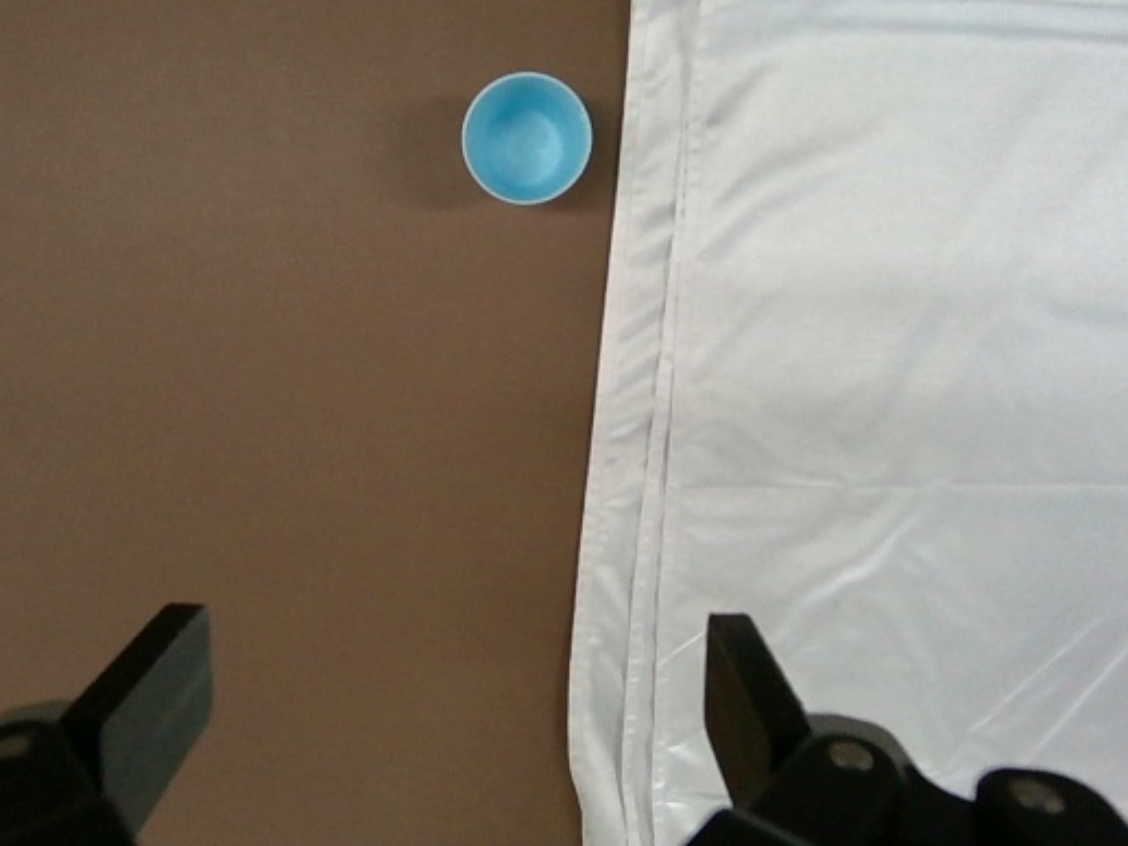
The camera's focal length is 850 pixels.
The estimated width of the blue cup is 8.1 centimetres.
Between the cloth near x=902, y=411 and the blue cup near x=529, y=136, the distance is 33.0 centimetres.
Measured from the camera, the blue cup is 57.3 centimetres away.
